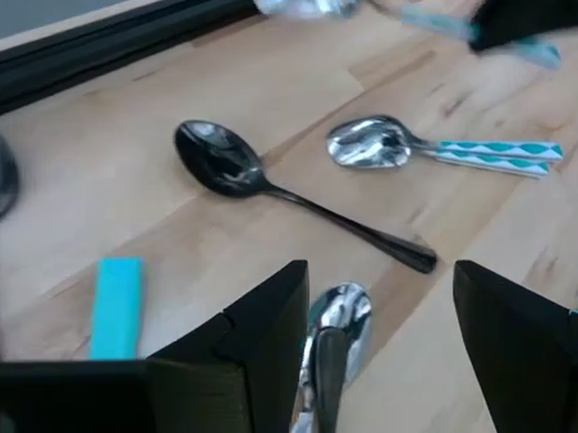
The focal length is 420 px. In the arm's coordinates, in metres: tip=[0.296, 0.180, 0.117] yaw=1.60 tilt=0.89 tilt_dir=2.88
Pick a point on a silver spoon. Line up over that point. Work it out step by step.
Silver spoon: at (339, 318)
Where the gripper would land: (285, 350)
Offset right in the image ~ 0.022 m
Offset up in the image ~ 0.014 m
Image right, in the arm's axes = (cos(yaw), sin(yaw)) = (cos(1.60), sin(1.60)) = (-0.029, 1.000)
Image up, in the arm's axes = (-sin(yaw), cos(yaw)) = (-1.000, -0.029)
Move = offset right * image right + offset up * image up = 0.022 * (-0.029, 1.000) + 0.014 * (-1.000, -0.029) = (-0.015, 0.022) m
Goal = tip + move = (0.296, 0.180) + (-0.015, 0.022) = (0.281, 0.202) m
Length of the move = sqrt((-0.015)**2 + 0.022**2) = 0.027 m
Lined up before moving (within 0.02 m)? 0.027 >= 0.02, so no
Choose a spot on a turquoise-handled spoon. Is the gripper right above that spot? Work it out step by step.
Turquoise-handled spoon: at (444, 151)
Where the gripper would land: (285, 350)
Offset right in the image ~ 0.104 m
Offset up in the image ~ 0.143 m
Image right, in the arm's axes = (cos(yaw), sin(yaw)) = (cos(1.60), sin(1.60)) = (-0.029, 1.000)
Image up, in the arm's axes = (-sin(yaw), cos(yaw)) = (-1.000, -0.029)
Move = offset right * image right + offset up * image up = 0.104 * (-0.029, 1.000) + 0.143 * (-1.000, -0.029) = (-0.146, 0.100) m
Goal = tip + move = (0.296, 0.180) + (-0.146, 0.100) = (0.150, 0.280) m
Length of the move = sqrt((-0.146)**2 + 0.100**2) = 0.177 m
Lined up (within 0.02 m)? 0.177 >= 0.02, so no
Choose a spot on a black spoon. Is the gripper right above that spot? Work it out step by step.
Black spoon: at (232, 166)
Where the gripper would land: (285, 350)
Offset right in the image ~ -0.040 m
Offset up in the image ~ 0.092 m
Image right, in the arm's axes = (cos(yaw), sin(yaw)) = (cos(1.60), sin(1.60)) = (-0.029, 1.000)
Image up, in the arm's axes = (-sin(yaw), cos(yaw)) = (-1.000, -0.029)
Move = offset right * image right + offset up * image up = -0.040 * (-0.029, 1.000) + 0.092 * (-1.000, -0.029) = (-0.091, -0.043) m
Goal = tip + move = (0.296, 0.180) + (-0.091, -0.043) = (0.205, 0.137) m
Length of the move = sqrt((-0.091)**2 + (-0.043)**2) = 0.101 m
Lined up (within 0.02 m)? 0.101 >= 0.02, so no
